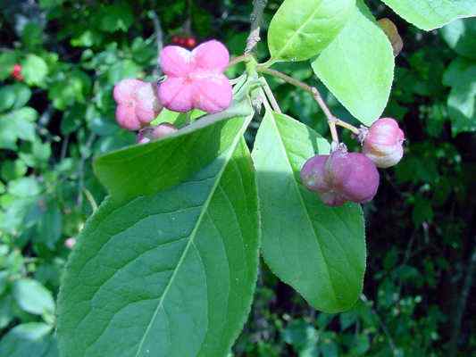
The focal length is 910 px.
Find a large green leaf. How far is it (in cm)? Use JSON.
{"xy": [167, 261], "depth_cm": 17.1}
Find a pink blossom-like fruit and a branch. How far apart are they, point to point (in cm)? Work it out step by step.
Pink blossom-like fruit: pixel (341, 178), depth: about 16.4 cm
Branch: pixel (318, 100), depth: about 17.8 cm
Difference across the image: about 1.5 cm
Depth difference = 17.8 - 16.4 = 1.4 cm
Straight-line distance = sqrt(difference across the image^2 + depth difference^2) = sqrt(1.5^2 + 1.4^2) = 2.1 cm
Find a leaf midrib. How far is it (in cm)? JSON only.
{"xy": [303, 204], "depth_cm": 18.0}
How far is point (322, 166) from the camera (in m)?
0.17
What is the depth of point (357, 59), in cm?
17.9
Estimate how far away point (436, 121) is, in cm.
33.5
